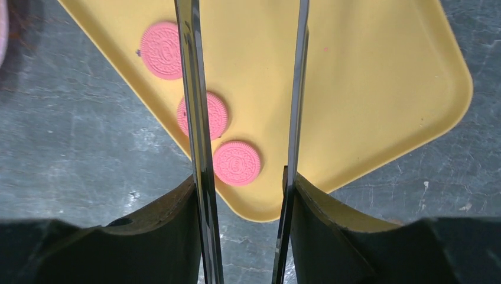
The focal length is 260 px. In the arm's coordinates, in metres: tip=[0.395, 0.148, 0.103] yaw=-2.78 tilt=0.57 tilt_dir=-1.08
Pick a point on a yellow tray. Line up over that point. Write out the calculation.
Yellow tray: at (389, 91)
Spot straight below the gripper: (254, 133)
Gap right in the picture ≈ 0.109 m
Gap up in the picture ≈ 0.037 m
Picture right, in the arm's axes = (cos(yaw), sin(yaw)) = (cos(-2.78), sin(-2.78)) = (-0.935, -0.354)
Picture up, in the arm's axes = (-sin(yaw), cos(yaw)) = (0.354, -0.935)
Move = gap right × picture right + gap up × picture up = 0.109 × (-0.935, -0.354) + 0.037 × (0.354, -0.935) = (-0.089, -0.073) m
Target = tip + move = (0.395, 0.148) + (-0.089, -0.073) = (0.306, 0.075) m
Length of the move = √((-0.089)² + (-0.073)²) = 0.115 m
Lined up before moving (within 0.02 m)? 0.115 ≥ 0.02, so no
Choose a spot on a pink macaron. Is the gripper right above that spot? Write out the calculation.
Pink macaron: at (235, 158)
Spot straight below the gripper: (254, 133)
Gap right in the picture ≈ -0.017 m
Gap up in the picture ≈ -0.023 m
Picture right, in the arm's axes = (cos(yaw), sin(yaw)) = (cos(-2.78), sin(-2.78)) = (-0.935, -0.354)
Picture up, in the arm's axes = (-sin(yaw), cos(yaw)) = (0.354, -0.935)
Move = gap right × picture right + gap up × picture up = -0.017 × (-0.935, -0.354) + (-0.023) × (0.354, -0.935) = (0.008, 0.028) m
Target = tip + move = (0.395, 0.148) + (0.008, 0.028) = (0.403, 0.176) m
Length of the move = √(0.008² + 0.028²) = 0.029 m
Lined up (within 0.02 m)? 0.029 ≥ 0.02, so no
